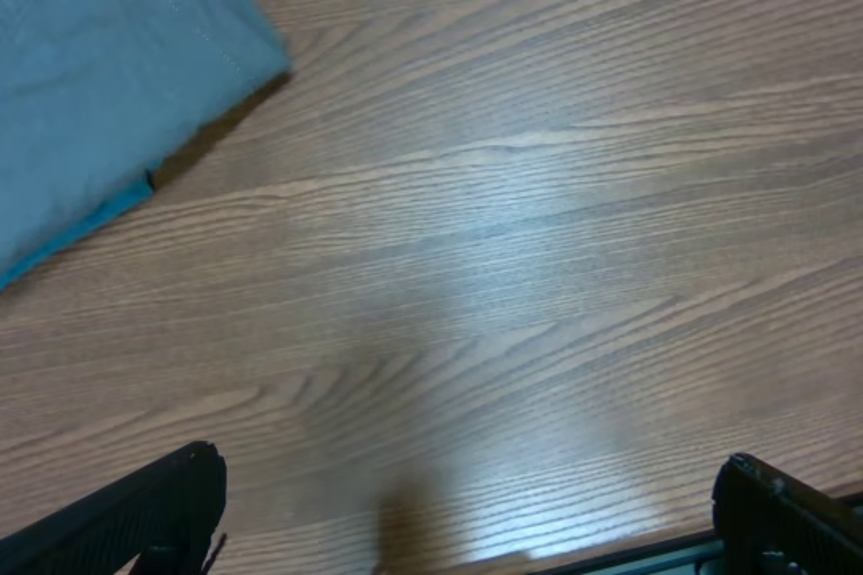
To point directly at the grey cloth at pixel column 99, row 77, which way does the arm need to shift in the wrist camera view, upward or downward?
Up.
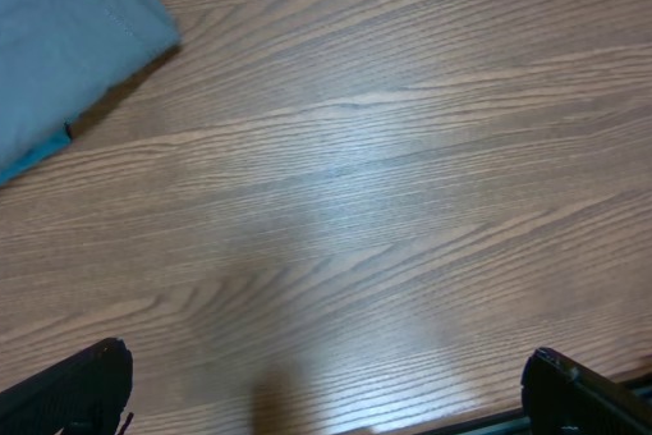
To point directly at the grey cloth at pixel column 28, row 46, which way does the arm need to shift in the wrist camera view, upward or downward?
Up.
